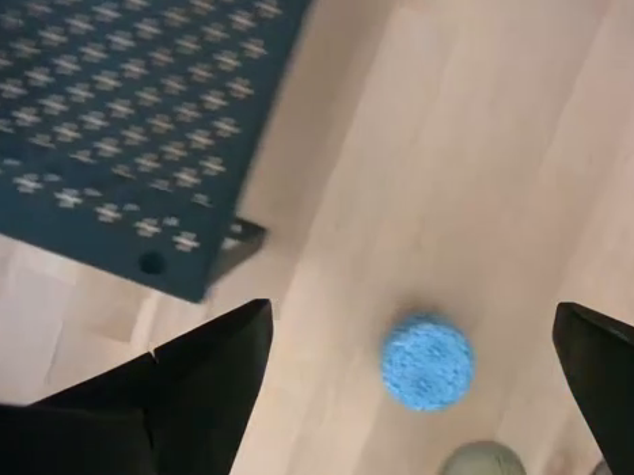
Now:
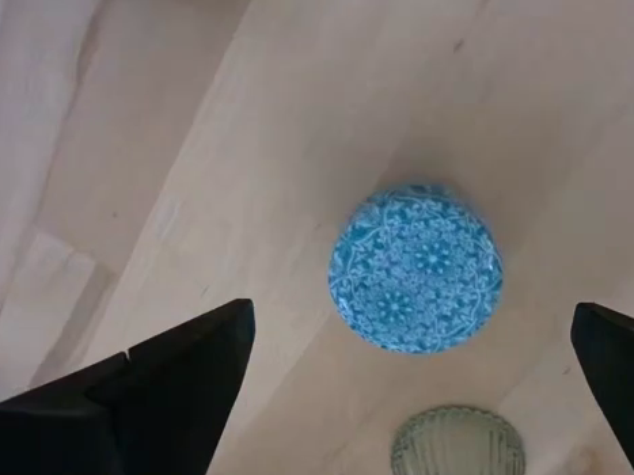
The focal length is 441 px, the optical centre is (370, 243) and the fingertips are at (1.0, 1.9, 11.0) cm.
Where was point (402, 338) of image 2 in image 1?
[430, 400]
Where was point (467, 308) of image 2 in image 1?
[461, 375]
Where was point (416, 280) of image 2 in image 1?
[430, 366]
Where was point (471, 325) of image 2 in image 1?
[465, 383]
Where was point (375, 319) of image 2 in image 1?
[412, 393]
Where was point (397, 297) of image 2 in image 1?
[421, 378]
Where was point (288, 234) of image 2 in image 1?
[349, 356]
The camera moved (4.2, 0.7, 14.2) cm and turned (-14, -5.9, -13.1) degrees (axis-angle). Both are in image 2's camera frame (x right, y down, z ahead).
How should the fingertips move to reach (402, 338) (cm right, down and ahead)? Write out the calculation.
Same point in image 1: (430, 400)
Lens distortion: small
With the camera's turn undone = (430, 400) rotated by (14, 5.9, 13.1) degrees = (448, 302)
Parallax in x = 448 − 402 = 46 px
Pixels from centre = 448 − 370 = 78 px
Depth = (focal length × move right − pixels from centre × move ahead) / parallax = (441 × 4.2 − 78 × 14.2) / 46 = (1852.2 − 1107.6) / 46 = 744.6 / 46 = 16.2 cm
Right of the camera = (x − centre x) × depth / focal length = (402 − 370) × 16.2 / 441 = 1.2 cm
Down from the camera = (y − centre y) × depth / focal length = (338 − 243) × 16.2 / 441 = 3.5 cm
From the fingertips = (right, down, depth) − fingertips = (1.2, 3.5, 16.2) − (1.0, 1.9, 11.0) = (0.2, 1.6, 5.2) cm
Between the fingers? no
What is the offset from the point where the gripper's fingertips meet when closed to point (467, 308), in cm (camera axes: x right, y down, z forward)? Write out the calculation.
Same point in image 1: (461, 375)
Lens distortion: small
With the camera's turn undone = (461, 375) rotated by (14, 5.9, 13.1) degrees = (484, 288)
Parallax in y = 288 − 308 = -20 px
Pixels from centre = 288 − 243 = 45 px
Depth = (focal length × move down − pixels from centre × move ahead) / parallax = (441 × 0.7 − 45 × 14.2) / (-20) = (308.7 − 639) / (-20) = -330.3 / (-20) = 16.5 cm
Right of the camera = (x − centre x) × depth / focal length = (467 − 370) × 16.5 / 441 = 3.6 cm
Down from the camera = (y − centre y) × depth / focal length = (308 − 243) × 16.5 / 441 = 2.4 cm
From the fingertips = (right, down, depth) − fingertips = (3.6, 2.4, 16.5) − (1.0, 1.9, 11.0) = (2.6, 0.5, 5.5) cm
Between the fingers? no
